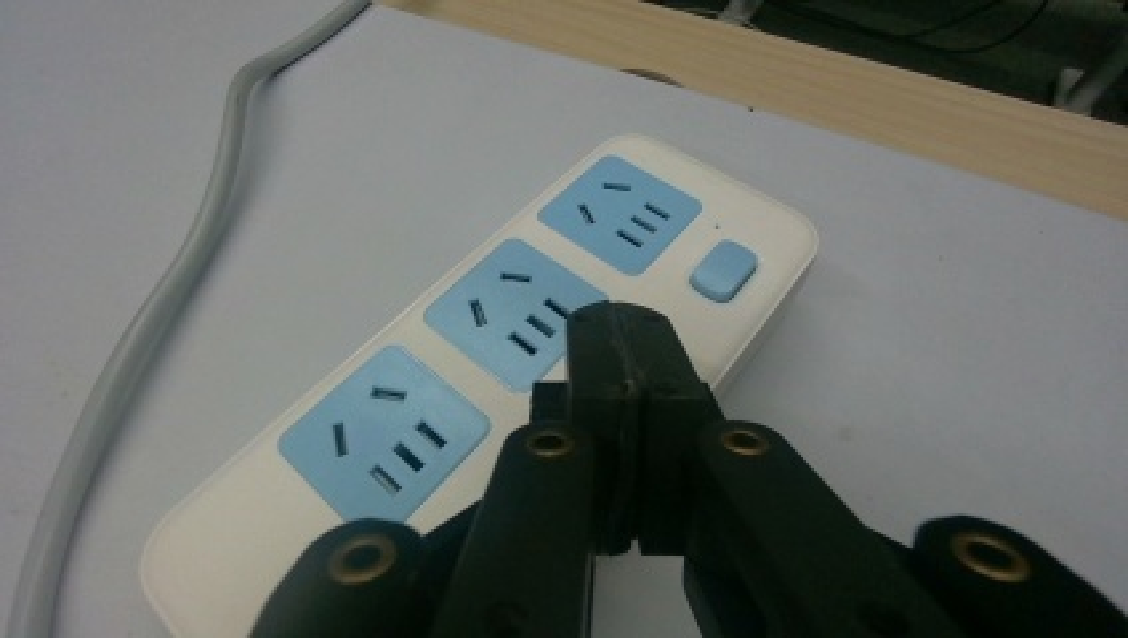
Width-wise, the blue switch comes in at 1.2 cm.
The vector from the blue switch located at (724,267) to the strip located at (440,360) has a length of 7.4 cm.
